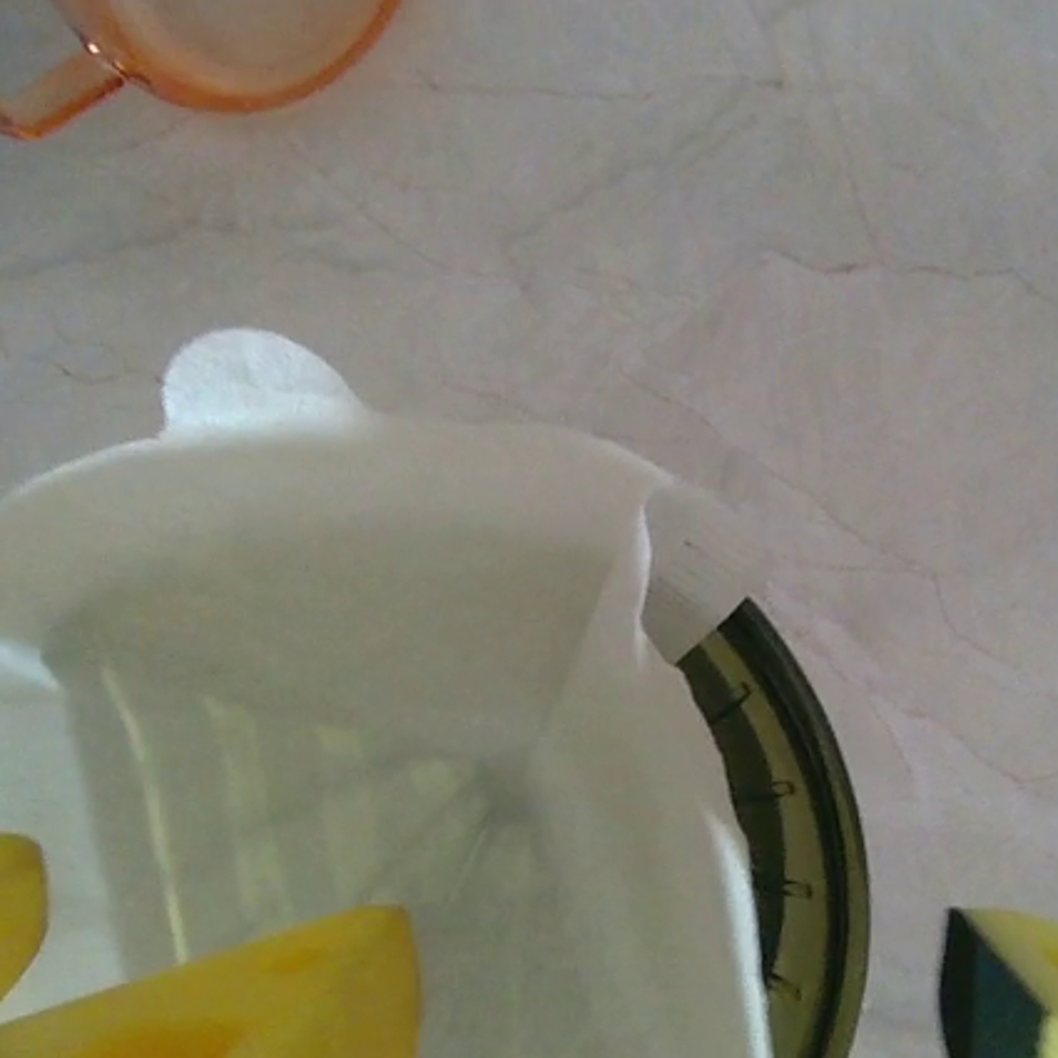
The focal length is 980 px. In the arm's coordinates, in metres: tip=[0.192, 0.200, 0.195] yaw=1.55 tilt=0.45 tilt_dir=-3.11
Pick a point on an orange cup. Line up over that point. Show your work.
Orange cup: pixel (205, 48)
Where the gripper would land: (694, 704)
Gap right in the picture ≈ -0.136 m
Gap up in the picture ≈ 0.187 m
Picture right, in the arm's axes = (cos(yaw), sin(yaw)) = (cos(1.55), sin(1.55)) = (0.021, 1.000)
Picture up, in the arm's axes = (-sin(yaw), cos(yaw)) = (-1.000, 0.021)
Move = gap right · picture right + gap up · picture up = -0.136 · (0.021, 1.000) + 0.187 · (-1.000, 0.021) = (-0.190, -0.132) m
Goal = tip + move = (0.192, 0.200) + (-0.190, -0.132) = (0.002, 0.068) m
Distance to move = √((-0.190)² + (-0.132)²) = 0.231 m
Lined up to begin with (within 0.02 m)? 0.231 ≥ 0.02, so no
